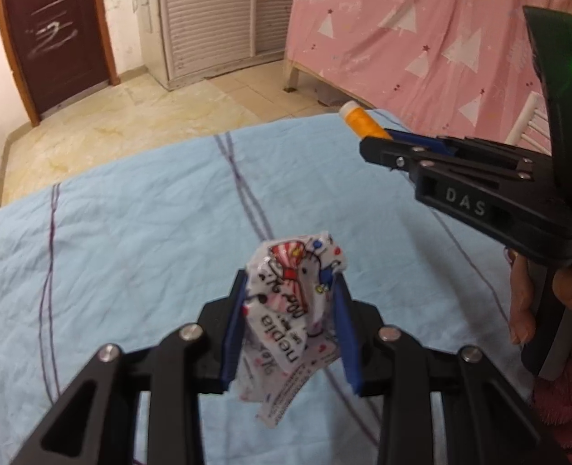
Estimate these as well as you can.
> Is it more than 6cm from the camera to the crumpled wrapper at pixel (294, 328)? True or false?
True.
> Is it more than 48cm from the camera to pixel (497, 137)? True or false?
True.
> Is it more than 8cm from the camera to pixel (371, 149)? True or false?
True.
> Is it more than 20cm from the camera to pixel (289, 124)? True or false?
True.
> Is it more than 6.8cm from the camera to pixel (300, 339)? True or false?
True.
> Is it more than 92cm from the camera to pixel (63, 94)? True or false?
True.
